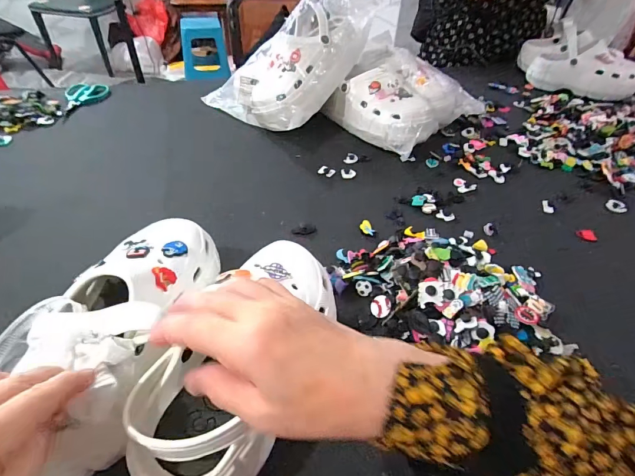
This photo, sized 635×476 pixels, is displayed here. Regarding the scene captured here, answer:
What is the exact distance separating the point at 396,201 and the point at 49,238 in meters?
0.52

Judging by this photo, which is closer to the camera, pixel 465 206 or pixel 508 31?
pixel 465 206

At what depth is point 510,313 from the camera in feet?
1.40

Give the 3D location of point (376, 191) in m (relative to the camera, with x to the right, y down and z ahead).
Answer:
(0.100, -0.079, 0.616)

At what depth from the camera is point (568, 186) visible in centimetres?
67.7

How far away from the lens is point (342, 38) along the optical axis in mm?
687

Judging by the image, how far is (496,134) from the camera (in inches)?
31.48

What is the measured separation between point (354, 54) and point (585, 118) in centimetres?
54.4

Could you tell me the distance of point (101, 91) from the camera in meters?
0.83

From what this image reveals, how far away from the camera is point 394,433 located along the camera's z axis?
0.606 feet

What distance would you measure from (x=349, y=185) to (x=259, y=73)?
11.79 inches

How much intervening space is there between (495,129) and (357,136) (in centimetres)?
33.4

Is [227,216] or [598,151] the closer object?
[227,216]

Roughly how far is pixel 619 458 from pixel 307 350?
172mm

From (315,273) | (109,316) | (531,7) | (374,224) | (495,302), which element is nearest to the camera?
(109,316)

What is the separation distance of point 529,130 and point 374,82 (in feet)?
1.30

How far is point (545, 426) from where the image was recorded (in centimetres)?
19.1

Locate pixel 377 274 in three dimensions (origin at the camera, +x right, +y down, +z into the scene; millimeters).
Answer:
(76, 47, 463)

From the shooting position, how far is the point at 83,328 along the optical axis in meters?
0.28

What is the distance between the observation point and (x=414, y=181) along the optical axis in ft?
2.12

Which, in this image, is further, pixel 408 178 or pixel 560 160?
pixel 560 160

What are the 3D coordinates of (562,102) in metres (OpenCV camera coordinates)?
(0.603, -0.332, 0.896)

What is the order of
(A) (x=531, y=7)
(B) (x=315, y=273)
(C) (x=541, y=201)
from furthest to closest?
(A) (x=531, y=7) → (C) (x=541, y=201) → (B) (x=315, y=273)
